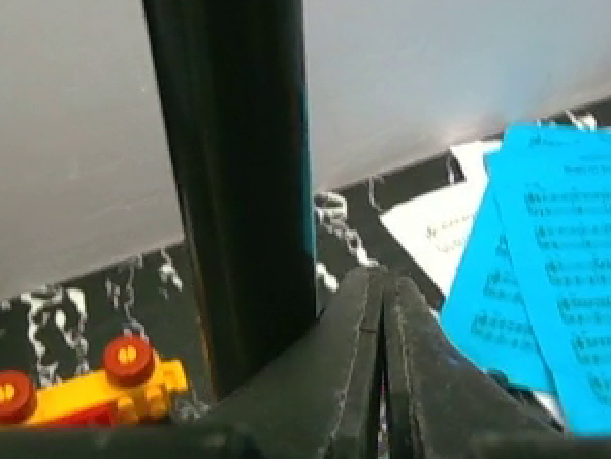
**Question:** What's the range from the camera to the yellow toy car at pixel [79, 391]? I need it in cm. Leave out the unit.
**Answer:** 46

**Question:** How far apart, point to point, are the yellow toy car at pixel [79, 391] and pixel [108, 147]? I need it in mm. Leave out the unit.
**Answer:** 170

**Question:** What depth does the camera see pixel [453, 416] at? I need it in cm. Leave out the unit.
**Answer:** 8

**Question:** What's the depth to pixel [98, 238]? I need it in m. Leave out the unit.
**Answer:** 0.59

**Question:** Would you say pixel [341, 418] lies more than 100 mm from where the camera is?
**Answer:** no

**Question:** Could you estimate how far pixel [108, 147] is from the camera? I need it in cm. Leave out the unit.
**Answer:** 56

